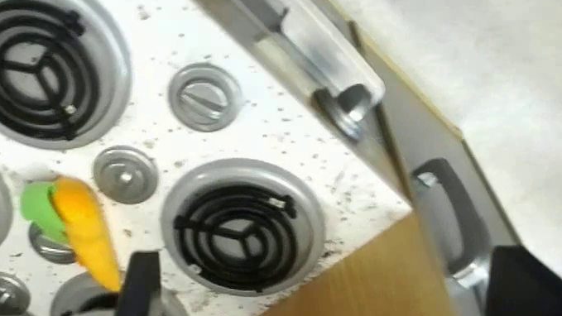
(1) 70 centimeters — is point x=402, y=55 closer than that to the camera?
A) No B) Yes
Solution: A)
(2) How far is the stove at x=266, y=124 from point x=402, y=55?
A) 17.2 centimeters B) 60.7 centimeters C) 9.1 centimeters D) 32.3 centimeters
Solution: B)
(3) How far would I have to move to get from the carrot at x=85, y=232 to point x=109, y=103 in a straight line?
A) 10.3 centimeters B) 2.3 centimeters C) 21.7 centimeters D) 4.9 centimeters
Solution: A)
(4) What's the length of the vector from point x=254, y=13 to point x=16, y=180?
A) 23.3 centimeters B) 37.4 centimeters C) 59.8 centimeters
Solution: A)
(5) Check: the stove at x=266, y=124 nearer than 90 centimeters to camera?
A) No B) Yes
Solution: B)
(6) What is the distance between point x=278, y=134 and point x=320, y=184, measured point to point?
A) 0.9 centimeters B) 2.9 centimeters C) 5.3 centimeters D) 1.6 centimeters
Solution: C)
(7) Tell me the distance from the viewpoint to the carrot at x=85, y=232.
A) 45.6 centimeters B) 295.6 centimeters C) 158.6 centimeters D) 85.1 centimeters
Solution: A)
